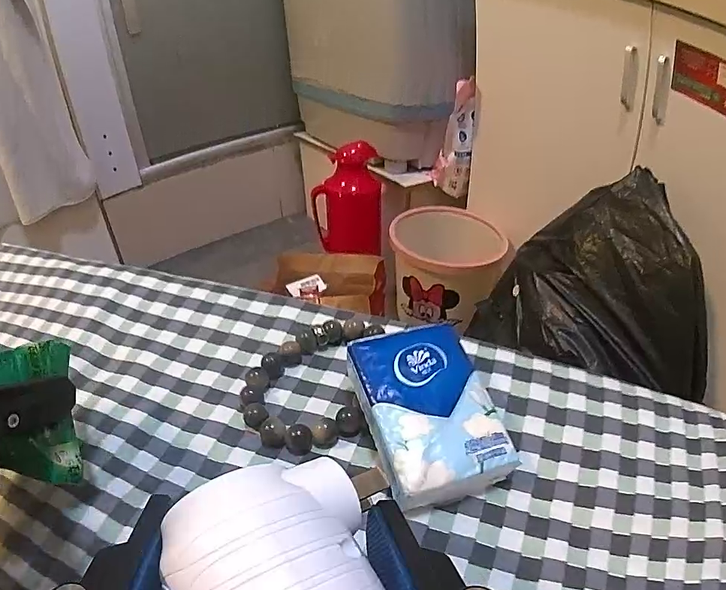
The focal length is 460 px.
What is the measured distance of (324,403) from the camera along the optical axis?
213 mm

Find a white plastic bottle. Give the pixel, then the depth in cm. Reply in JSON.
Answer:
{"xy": [282, 575], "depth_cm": 6.9}

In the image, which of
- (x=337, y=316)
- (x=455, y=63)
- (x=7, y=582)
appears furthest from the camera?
(x=455, y=63)

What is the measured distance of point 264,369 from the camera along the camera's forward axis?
0.734ft

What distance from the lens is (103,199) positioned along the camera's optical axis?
107.5cm

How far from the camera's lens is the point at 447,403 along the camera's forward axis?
0.591 feet

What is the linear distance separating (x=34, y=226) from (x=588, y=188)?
1.20 metres

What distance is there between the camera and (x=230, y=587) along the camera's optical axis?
6.8 cm

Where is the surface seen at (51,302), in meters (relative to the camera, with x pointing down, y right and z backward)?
(-0.004, -0.210, -0.266)

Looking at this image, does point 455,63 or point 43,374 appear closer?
point 43,374

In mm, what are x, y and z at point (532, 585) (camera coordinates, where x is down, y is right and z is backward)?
(102, 69, -140)

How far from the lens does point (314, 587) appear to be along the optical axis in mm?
69

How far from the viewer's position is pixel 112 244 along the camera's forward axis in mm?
1128

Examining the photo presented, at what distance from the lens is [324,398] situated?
0.704 feet

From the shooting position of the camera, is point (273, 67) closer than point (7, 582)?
No

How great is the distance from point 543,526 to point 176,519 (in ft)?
0.48

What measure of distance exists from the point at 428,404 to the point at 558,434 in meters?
0.07

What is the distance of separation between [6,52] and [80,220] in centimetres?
49.8
